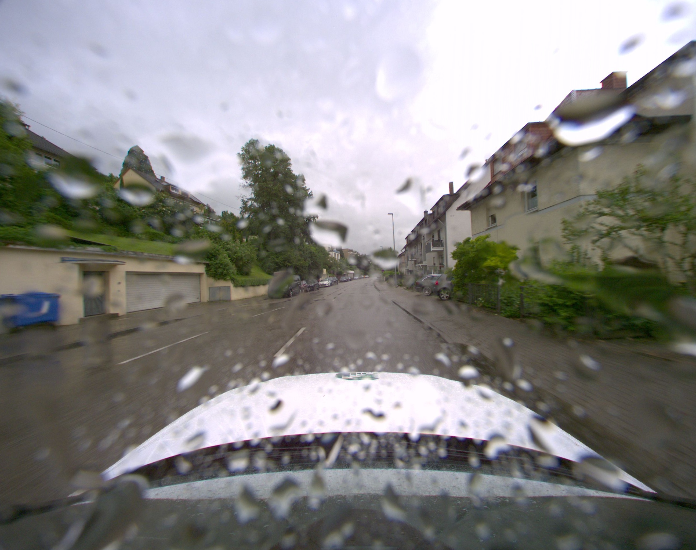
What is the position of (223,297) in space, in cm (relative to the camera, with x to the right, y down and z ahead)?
(-1010, 189, 2023)

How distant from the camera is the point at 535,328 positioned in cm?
662

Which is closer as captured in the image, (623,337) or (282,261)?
(623,337)

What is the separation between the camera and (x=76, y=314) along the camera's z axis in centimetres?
1062

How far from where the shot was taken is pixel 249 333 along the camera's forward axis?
757 centimetres

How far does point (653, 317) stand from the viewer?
568 cm

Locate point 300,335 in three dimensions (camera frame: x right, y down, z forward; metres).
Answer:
(-1.45, 1.70, 7.23)

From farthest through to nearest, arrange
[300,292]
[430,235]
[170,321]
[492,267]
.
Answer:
[430,235]
[300,292]
[170,321]
[492,267]

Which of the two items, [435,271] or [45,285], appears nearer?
[45,285]

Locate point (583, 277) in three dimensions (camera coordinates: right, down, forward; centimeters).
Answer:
(489, 9, 552)

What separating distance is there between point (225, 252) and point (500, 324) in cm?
2293

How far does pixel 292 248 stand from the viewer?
39.2 m

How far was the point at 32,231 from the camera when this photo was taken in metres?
10.0

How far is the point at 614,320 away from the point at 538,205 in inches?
330

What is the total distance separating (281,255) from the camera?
112 ft

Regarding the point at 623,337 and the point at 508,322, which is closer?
the point at 623,337

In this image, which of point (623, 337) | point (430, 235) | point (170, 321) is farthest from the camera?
point (430, 235)

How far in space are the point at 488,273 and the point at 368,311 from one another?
5343 millimetres

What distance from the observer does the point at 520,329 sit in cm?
666

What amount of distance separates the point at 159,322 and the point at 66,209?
2232 cm

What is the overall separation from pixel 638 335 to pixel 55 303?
698 inches

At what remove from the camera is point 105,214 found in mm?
27683

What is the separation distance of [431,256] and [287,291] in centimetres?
1884
